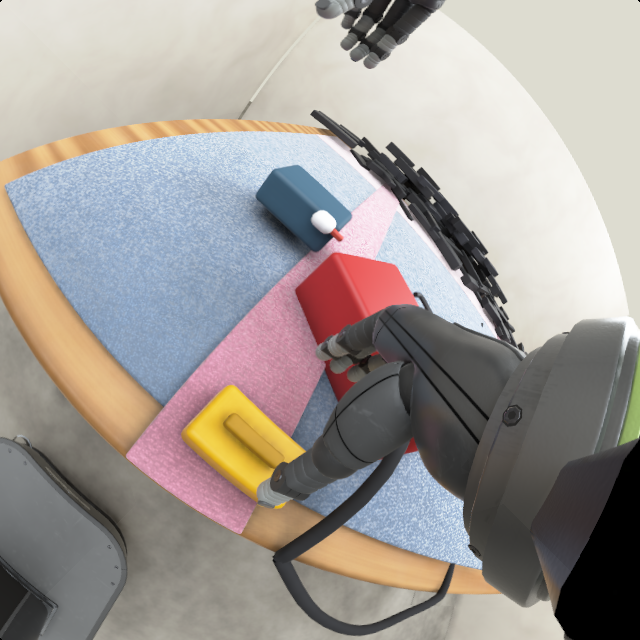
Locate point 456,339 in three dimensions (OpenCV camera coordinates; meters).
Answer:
(0.037, 0.005, 0.068)

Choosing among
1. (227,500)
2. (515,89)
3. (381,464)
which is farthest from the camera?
(515,89)

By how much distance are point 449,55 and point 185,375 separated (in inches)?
77.14

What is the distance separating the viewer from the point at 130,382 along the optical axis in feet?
0.549

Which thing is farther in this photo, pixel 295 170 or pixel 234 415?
pixel 295 170

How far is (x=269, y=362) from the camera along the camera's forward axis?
24.9 centimetres

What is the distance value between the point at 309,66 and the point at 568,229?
6.651ft

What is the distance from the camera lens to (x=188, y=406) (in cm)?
18.0

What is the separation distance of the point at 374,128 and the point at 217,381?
175.9cm

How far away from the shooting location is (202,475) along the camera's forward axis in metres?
0.159

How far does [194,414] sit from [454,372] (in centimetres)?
18.4

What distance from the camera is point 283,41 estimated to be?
1058mm

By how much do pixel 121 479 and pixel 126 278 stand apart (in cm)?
75.0

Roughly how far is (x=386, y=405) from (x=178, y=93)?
1.666 meters

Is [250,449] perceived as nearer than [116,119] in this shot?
Yes

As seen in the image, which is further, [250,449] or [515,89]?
[515,89]

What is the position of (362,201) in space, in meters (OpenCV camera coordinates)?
(0.118, -0.329, 0.700)

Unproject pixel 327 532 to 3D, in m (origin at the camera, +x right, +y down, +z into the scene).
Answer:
(0.006, 0.160, 0.162)

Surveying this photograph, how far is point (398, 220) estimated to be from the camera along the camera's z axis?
0.846 metres

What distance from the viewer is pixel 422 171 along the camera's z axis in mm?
1177

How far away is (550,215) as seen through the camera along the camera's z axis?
123.4cm

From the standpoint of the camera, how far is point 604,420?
19 mm

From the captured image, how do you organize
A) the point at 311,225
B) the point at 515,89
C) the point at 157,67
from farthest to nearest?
the point at 515,89 > the point at 157,67 > the point at 311,225
